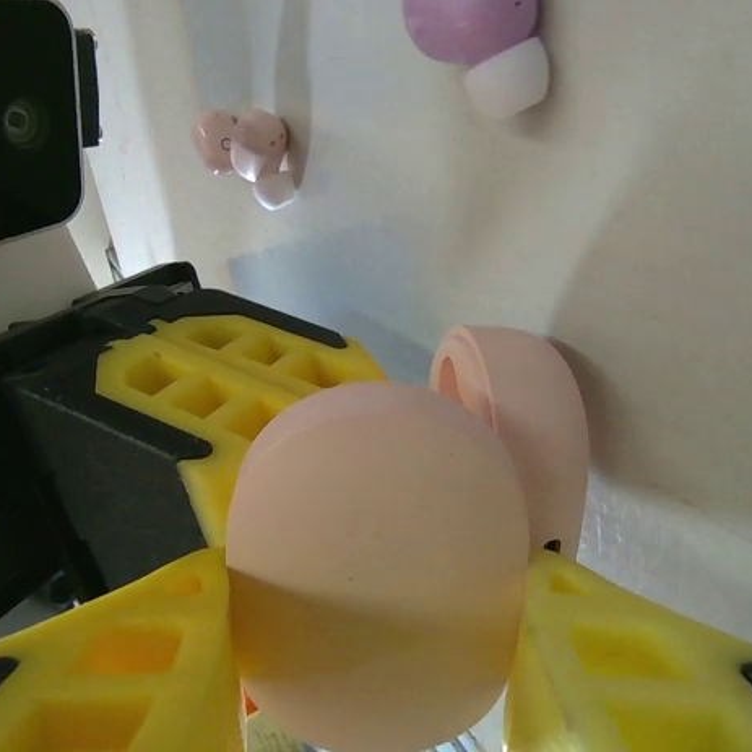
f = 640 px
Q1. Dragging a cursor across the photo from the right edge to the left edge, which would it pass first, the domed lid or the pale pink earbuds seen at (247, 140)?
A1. the domed lid

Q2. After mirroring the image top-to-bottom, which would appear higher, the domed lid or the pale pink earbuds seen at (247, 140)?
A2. the domed lid

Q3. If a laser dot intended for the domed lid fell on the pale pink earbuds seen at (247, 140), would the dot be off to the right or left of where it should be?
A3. left

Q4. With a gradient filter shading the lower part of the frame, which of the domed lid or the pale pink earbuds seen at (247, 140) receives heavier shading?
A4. the domed lid

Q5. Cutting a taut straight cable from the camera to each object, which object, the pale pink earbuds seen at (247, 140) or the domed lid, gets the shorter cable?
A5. the domed lid

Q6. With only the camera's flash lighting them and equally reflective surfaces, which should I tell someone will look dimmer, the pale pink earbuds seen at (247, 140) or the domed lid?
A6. the pale pink earbuds

